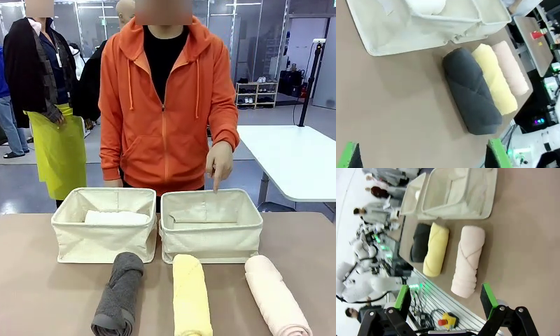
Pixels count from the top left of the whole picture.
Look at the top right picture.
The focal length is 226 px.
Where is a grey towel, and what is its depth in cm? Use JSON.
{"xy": [472, 89], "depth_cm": 51.8}
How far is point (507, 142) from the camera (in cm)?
98.0
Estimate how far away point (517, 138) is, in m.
1.000
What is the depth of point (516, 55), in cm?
107.0
